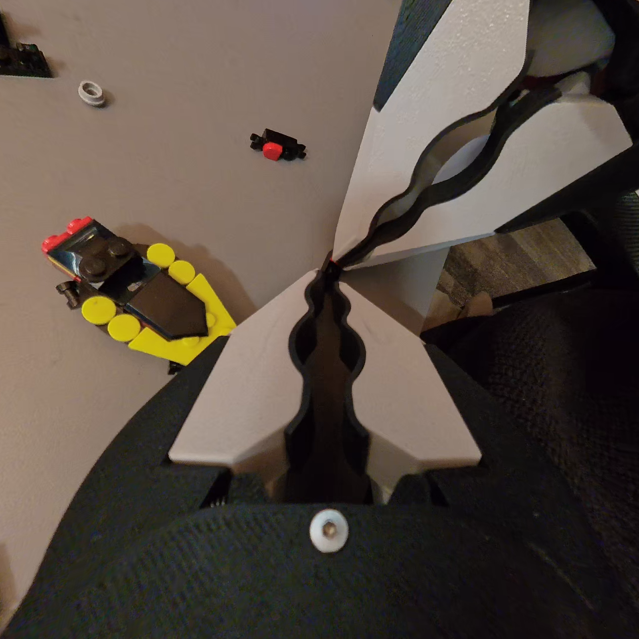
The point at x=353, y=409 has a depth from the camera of 7.5 centimetres.
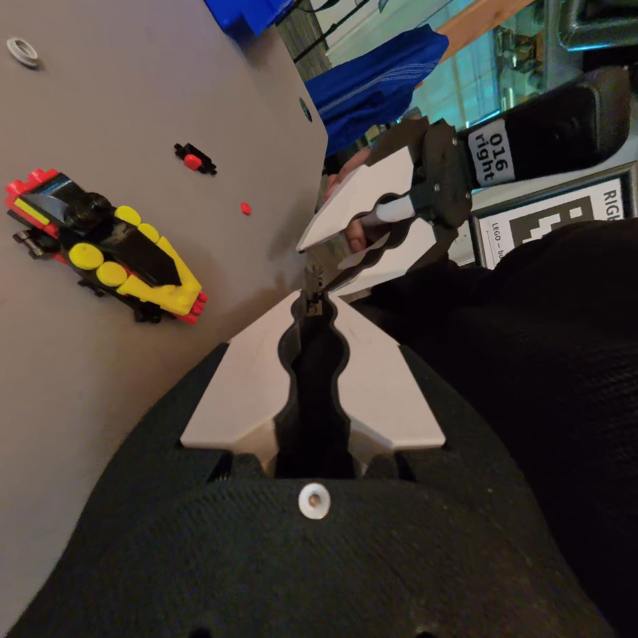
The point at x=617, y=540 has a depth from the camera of 11.2 centimetres.
